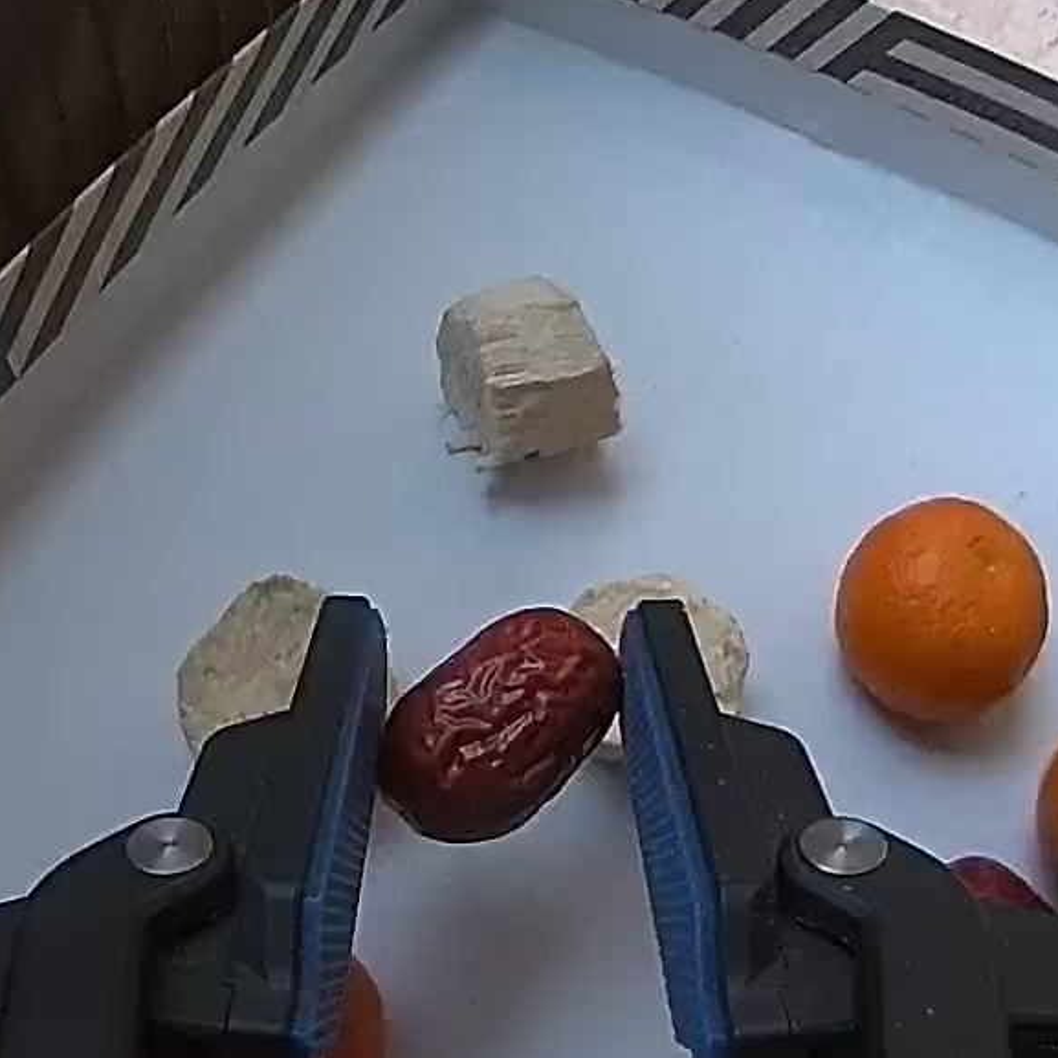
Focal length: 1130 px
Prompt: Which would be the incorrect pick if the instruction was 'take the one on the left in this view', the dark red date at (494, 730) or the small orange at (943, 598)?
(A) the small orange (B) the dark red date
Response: (A)

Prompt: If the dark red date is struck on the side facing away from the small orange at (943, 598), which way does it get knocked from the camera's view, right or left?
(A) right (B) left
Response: (A)

